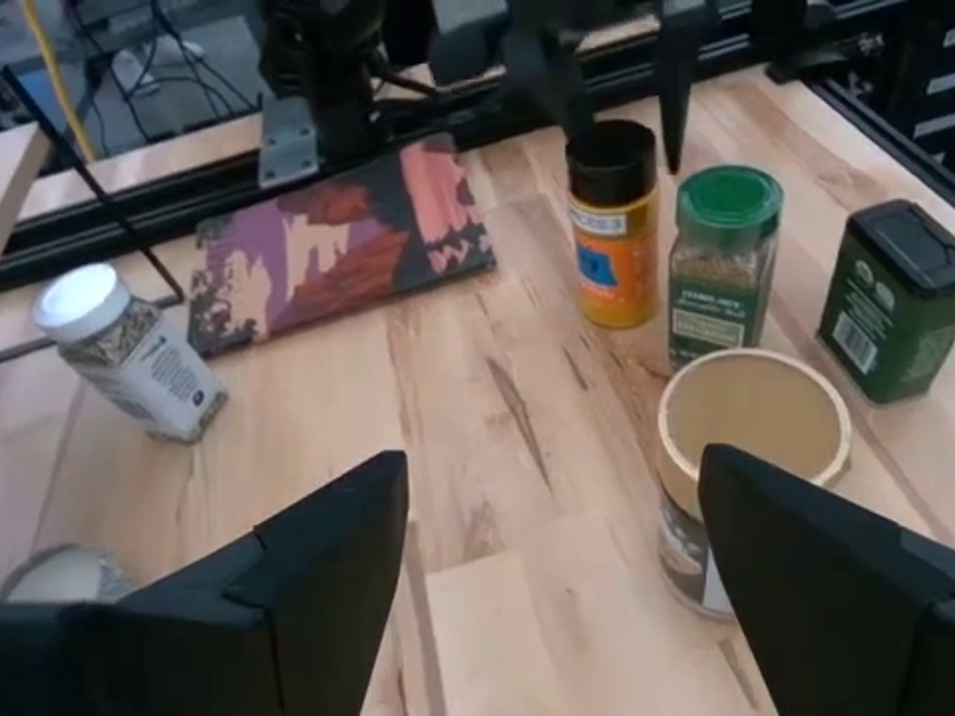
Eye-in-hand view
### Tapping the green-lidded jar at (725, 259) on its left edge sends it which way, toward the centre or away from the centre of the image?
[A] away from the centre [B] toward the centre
[A]

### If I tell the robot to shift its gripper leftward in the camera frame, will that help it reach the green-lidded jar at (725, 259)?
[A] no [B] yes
[A]

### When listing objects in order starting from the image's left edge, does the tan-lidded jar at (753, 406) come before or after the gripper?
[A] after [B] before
[A]

